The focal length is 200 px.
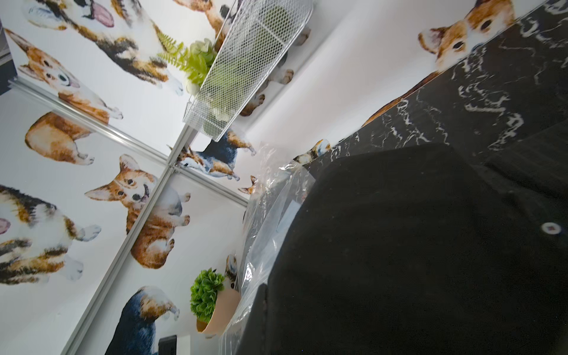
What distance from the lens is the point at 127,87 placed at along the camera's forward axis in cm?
65.2

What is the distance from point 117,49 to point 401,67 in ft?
2.538

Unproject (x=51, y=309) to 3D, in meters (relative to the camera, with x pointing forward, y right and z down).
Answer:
(0.539, -0.610, 0.328)

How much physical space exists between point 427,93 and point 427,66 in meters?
0.071

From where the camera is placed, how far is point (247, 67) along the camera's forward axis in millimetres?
423

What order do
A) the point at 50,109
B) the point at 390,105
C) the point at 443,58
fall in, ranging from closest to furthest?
the point at 443,58 → the point at 390,105 → the point at 50,109

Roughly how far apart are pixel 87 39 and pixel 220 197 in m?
0.678

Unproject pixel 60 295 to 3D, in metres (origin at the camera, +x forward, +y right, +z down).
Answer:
(0.558, -0.607, 0.304)

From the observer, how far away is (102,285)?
604mm

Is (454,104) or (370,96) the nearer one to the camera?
(454,104)

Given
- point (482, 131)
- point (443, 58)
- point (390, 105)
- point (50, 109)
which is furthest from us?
point (50, 109)

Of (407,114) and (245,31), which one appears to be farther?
(407,114)

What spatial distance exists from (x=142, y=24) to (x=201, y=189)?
60.7 cm

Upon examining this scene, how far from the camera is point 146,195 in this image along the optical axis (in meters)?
0.796

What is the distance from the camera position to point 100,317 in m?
0.593

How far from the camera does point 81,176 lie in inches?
27.24

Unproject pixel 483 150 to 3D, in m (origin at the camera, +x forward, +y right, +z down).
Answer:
(0.338, 0.355, -0.047)

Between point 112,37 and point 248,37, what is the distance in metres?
0.435

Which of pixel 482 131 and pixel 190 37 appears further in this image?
pixel 190 37

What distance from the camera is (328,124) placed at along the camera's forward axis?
0.657 meters

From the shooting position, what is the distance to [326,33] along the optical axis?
1.541 ft

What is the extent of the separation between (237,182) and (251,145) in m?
0.258

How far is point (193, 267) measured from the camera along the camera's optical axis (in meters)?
0.802
